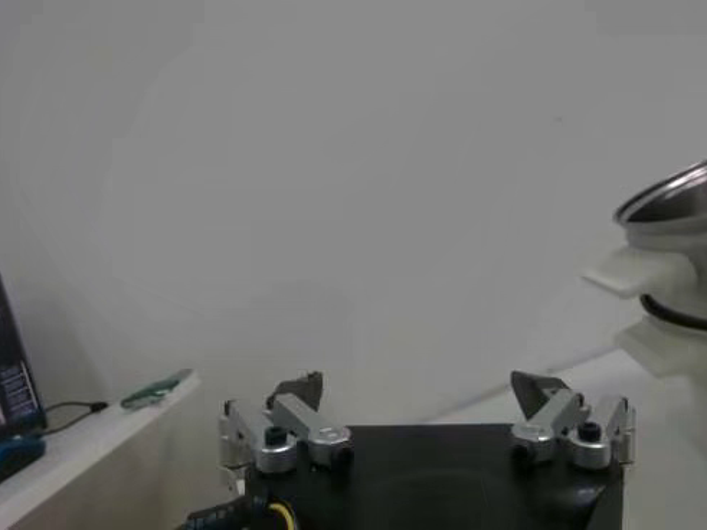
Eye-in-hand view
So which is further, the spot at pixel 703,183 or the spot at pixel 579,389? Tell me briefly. The spot at pixel 579,389.
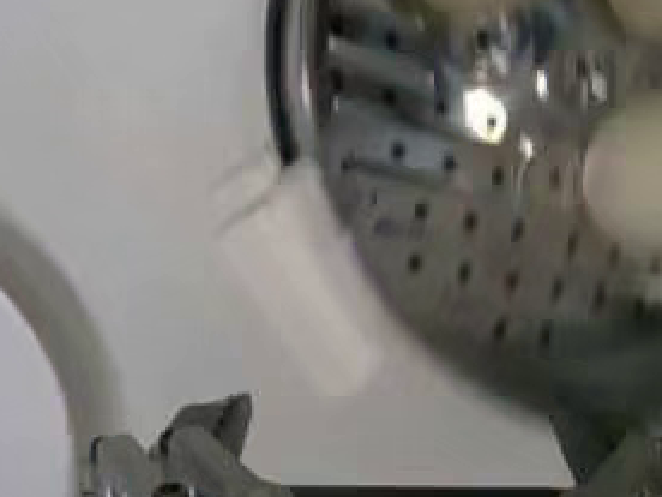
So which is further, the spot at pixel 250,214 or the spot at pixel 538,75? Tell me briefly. The spot at pixel 538,75.
